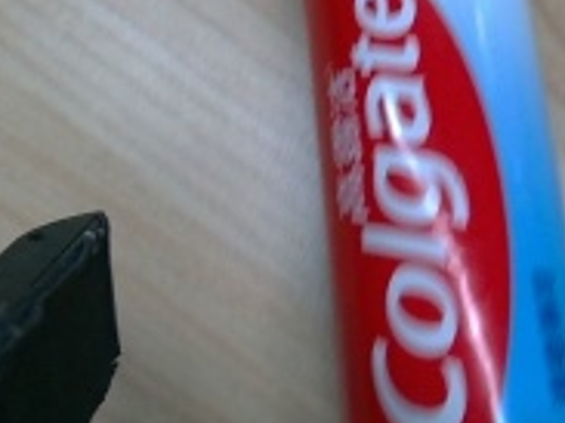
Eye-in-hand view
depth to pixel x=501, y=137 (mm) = 99
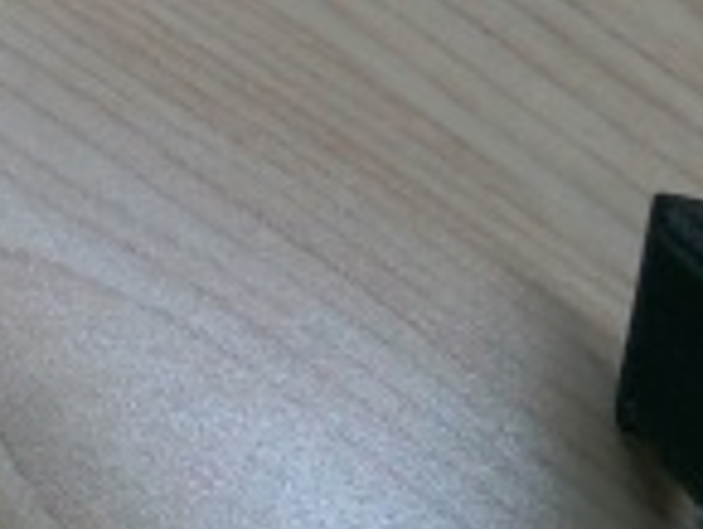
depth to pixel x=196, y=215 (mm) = 112
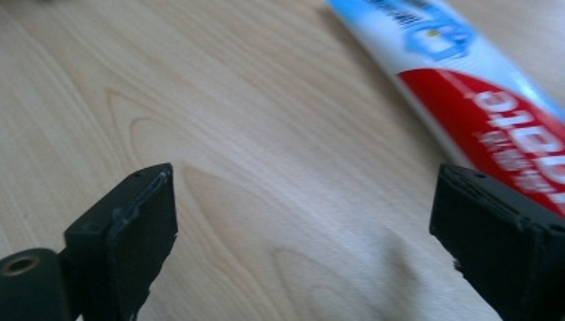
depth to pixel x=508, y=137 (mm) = 109
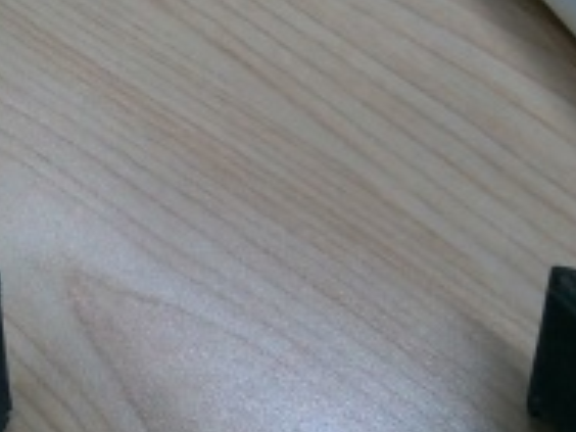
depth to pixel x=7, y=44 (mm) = 137
